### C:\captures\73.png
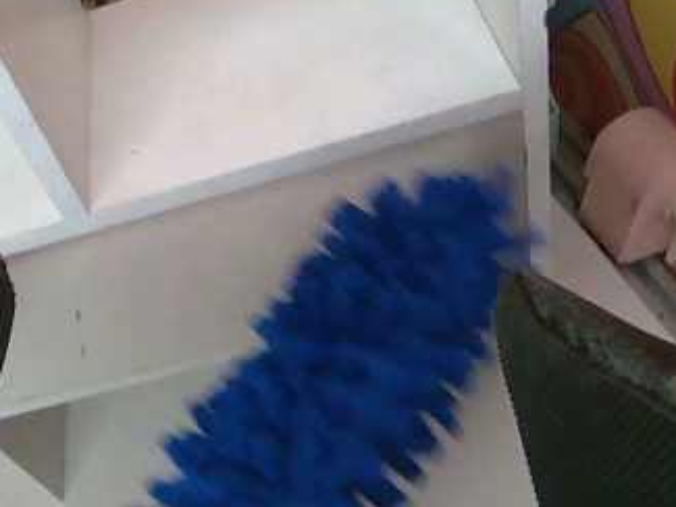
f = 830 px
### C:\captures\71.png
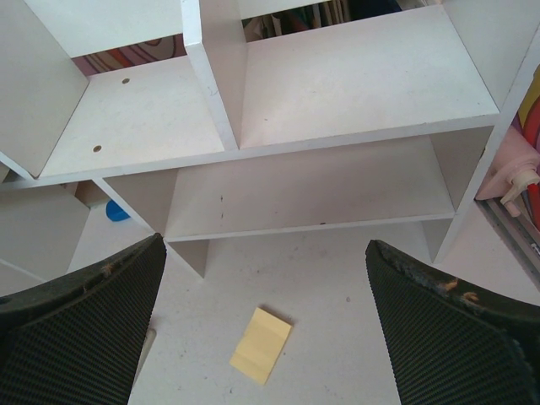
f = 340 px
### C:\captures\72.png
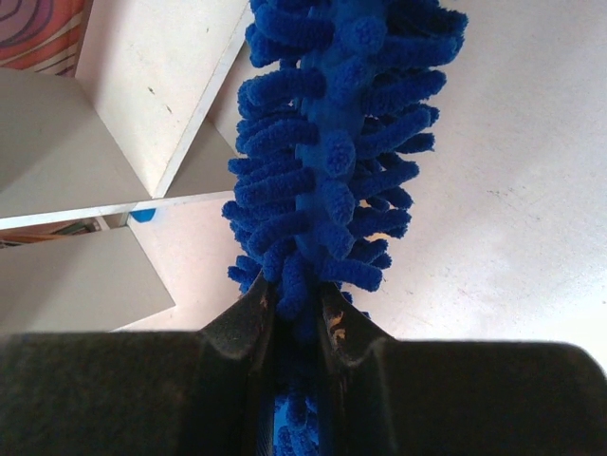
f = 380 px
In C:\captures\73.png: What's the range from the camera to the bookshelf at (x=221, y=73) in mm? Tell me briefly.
I'd say 367 millimetres.

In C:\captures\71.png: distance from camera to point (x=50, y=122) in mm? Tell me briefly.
Looks like 310 millimetres.

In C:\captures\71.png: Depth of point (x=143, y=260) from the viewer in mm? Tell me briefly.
Around 125 millimetres.

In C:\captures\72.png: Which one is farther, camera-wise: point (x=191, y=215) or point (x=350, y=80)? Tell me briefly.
Point (x=191, y=215), I'd say.

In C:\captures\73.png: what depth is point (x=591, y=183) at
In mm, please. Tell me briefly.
Approximately 567 millimetres.

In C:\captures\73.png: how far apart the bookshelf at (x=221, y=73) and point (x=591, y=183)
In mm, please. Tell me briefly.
301 millimetres or so.

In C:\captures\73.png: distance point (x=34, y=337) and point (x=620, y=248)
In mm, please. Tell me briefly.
373 millimetres

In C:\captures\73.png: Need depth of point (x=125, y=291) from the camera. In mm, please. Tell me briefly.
468 millimetres from the camera.

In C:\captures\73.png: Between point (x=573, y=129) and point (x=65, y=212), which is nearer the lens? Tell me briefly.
Point (x=65, y=212), I think.

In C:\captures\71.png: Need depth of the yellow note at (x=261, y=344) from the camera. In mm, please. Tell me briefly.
409 millimetres.

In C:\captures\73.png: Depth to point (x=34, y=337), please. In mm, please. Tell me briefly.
Around 461 millimetres.

